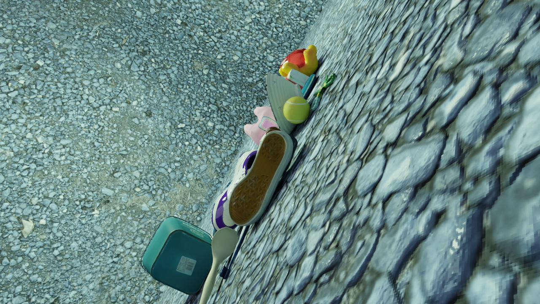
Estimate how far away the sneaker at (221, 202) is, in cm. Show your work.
Opposite edges: (244, 152), (224, 227)
True size across the line of sight ≈ 19.9 cm
Size in the image = √((244 − 224)² + (227 − 152)²) = 78 px
Focal length ≈ 390 px
Depth = focal length × true size ÷ size in the image = 390 × 19.9 ÷ 78 = 99.5 cm
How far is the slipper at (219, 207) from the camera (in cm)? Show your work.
Opposite edges: (226, 186), (227, 226)
True size across the line of sight ≈ 12.9 cm
Size in the image = √((227 − 226)² + (226 − 186)²) = 40 px
Depth = focal length × true size ÷ size in the image = 390 × 12.9 ÷ 40 = 125.8 cm
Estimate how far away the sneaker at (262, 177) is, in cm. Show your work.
Opposite edges: (288, 133), (235, 223)
True size across the line of sight ≈ 22.1 cm
Size in the image = √((288 − 235)² + (223 − 133)²) = 104 px
Depth = focal length × true size ÷ size in the image = 390 × 22.1 ÷ 104 = 82.9 cm
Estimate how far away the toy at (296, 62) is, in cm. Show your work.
Opposite edges: (280, 65), (318, 65)
True size across the line of sight ≈ 12.9 cm
Size in the image = 318 − 280 = 38 px
Depth = focal length × true size ÷ size in the image = 390 × 12.9 ÷ 38 = 132.4 cm
